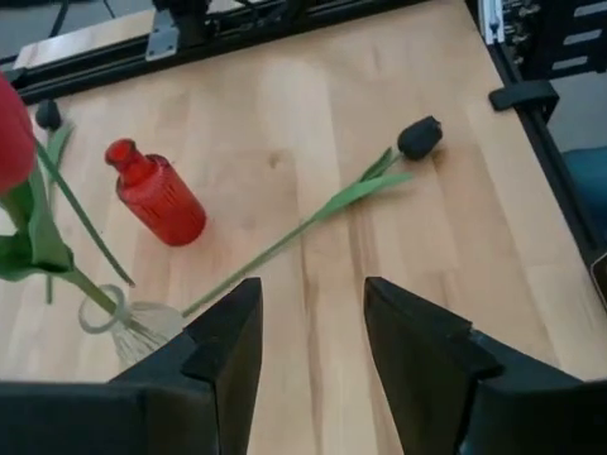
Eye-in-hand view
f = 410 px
From the lens, the red vase at (156, 194) is about 371 mm away.
Of pixel (478, 398) and the near-black tulip at (420, 137), the camera is closer to pixel (478, 398).
The depth of pixel (457, 248) is 377 mm.
From the viewpoint of this photo, pixel (194, 268) is 423 mm away.
Along the depth axis, pixel (506, 53) lies beyond pixel (90, 311) by 190 mm.
The distance from the camera to pixel (318, 89) is 517 mm.
